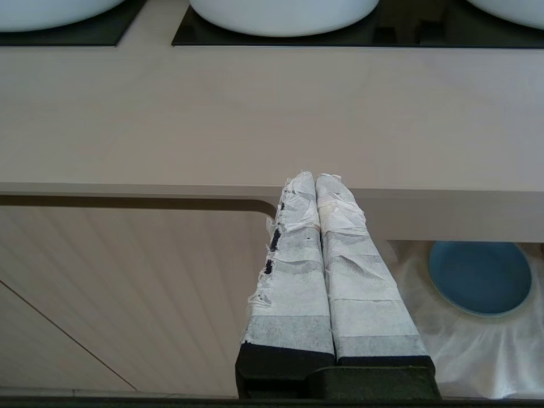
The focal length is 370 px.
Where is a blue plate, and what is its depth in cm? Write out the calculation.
Pixel: (480, 275)
Endpoints: (431, 278), (531, 280)
Span in the image = sqrt((531 - 431)^2 + (280 - 278)^2) = 100 px
Real span: about 18.1 cm
Distance from the camera = focal length * real span / span in the image = 370 * 18.1 / 100 = 67.0 cm
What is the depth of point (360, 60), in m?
0.478
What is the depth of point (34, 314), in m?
0.588
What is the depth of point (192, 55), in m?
0.491
